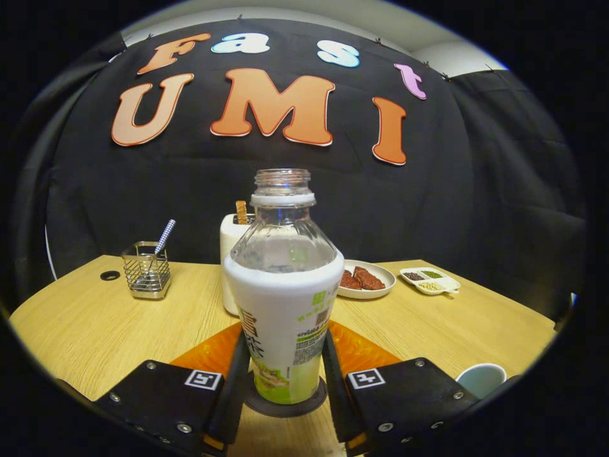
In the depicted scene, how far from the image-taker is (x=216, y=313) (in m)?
0.24

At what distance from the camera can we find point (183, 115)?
391 mm

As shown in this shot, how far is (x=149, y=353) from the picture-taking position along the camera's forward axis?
0.466ft

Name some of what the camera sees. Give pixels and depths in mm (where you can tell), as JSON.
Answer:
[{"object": "pale cup", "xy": [481, 378]}, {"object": "round dark coaster", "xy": [287, 410]}, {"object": "white holder", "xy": [229, 238], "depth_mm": 255}, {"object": "checked-handled utensil", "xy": [164, 237], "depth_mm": 310}, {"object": "orange mat", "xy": [364, 350], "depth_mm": 93}, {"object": "juice bottle", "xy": [285, 299], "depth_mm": 78}]

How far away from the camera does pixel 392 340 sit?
220 mm

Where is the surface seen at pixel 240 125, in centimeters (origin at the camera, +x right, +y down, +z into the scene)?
(-15.0, -29.4, 43.7)

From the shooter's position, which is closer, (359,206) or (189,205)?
(189,205)

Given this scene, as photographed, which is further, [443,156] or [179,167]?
[443,156]

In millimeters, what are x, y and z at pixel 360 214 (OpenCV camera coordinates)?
(162, -48, 589)

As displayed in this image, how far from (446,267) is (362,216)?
586mm

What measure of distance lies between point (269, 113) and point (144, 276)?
0.50 metres

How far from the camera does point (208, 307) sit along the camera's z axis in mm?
257

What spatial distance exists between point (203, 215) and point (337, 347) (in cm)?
46.0

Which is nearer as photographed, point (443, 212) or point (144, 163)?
point (144, 163)

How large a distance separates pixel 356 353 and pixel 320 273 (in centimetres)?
6.2

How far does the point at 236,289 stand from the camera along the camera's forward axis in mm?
83

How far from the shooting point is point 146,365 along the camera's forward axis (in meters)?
0.05

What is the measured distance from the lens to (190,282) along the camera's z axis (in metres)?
0.32
